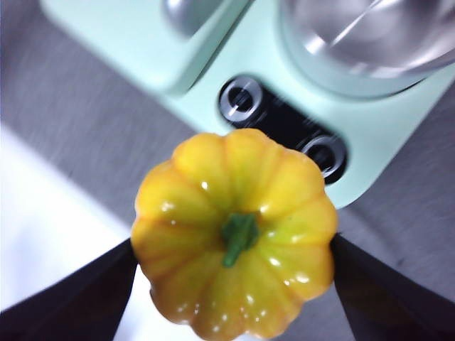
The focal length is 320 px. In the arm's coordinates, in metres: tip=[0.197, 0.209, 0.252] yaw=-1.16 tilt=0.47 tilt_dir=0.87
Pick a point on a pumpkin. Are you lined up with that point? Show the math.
Pumpkin: pixel (234, 231)
Spot straight below the gripper: (235, 246)
Gap right in the picture ≈ 0.004 m
Gap up in the picture ≈ 0.009 m
Picture right, in the arm's axes = (cos(yaw), sin(yaw)) = (cos(-1.16), sin(-1.16)) = (0.399, -0.917)
Picture up, in the arm's axes = (-sin(yaw), cos(yaw)) = (0.917, 0.399)
Move = gap right · picture right + gap up · picture up = 0.004 · (0.399, -0.917) + 0.009 · (0.917, 0.399) = (0.010, 0.000) m
Target = tip + move = (0.197, 0.209) + (0.010, 0.000) = (0.207, 0.209) m
Length of the move = √(0.010² + 0.000²) = 0.010 m
Lined up (within 0.02 m)? 0.010 < 0.02, so yes
